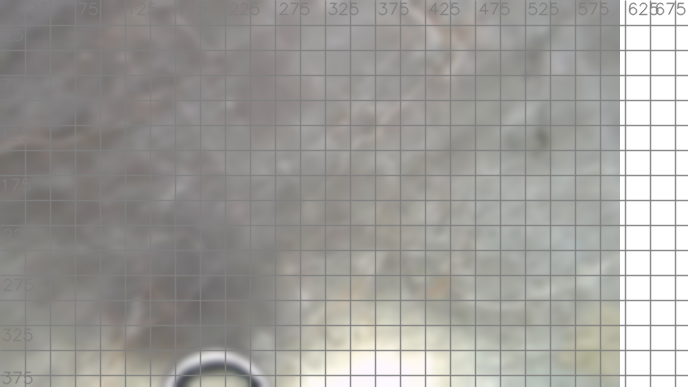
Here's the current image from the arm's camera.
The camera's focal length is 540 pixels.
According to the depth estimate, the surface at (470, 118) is 0.14 m from the camera.
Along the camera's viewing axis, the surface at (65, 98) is 0.12 m out.
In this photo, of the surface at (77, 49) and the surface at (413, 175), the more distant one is the surface at (413, 175).
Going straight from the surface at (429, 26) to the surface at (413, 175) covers 0.03 m.
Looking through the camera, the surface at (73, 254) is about 0.13 m away.
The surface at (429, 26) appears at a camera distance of 0.14 m.
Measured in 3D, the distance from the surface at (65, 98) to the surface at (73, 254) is 0.04 m.
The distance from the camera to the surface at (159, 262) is 0.13 m.
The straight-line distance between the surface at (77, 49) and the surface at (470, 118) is 0.10 m.
